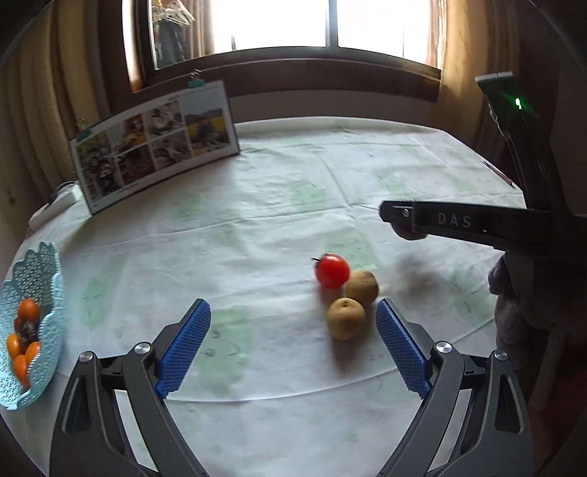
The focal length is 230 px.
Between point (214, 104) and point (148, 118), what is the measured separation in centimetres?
11.5

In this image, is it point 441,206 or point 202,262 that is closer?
point 441,206

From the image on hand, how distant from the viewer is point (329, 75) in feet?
1.97

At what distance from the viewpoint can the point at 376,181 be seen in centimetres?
28.8

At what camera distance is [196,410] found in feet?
0.35

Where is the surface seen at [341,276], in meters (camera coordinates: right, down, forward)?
(0.037, 0.026, 0.164)

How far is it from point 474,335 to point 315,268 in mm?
153

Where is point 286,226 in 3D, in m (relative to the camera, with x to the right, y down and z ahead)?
(-0.005, -0.014, 0.228)

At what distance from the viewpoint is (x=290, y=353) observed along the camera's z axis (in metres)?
0.14

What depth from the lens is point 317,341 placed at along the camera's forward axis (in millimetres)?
146

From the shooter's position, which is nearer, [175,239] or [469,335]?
[469,335]

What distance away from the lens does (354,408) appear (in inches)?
4.29

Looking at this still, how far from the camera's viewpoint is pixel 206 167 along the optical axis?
1.107ft

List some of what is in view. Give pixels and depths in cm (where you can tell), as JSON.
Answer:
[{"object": "blue lattice basket", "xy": [36, 264]}, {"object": "white power strip", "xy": [55, 206]}, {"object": "photo board", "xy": [154, 143], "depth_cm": 29.0}, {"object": "red tomato", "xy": [331, 270], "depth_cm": 16.4}]

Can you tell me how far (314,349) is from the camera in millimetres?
141

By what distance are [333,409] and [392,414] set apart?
40mm

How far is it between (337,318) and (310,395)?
54 mm
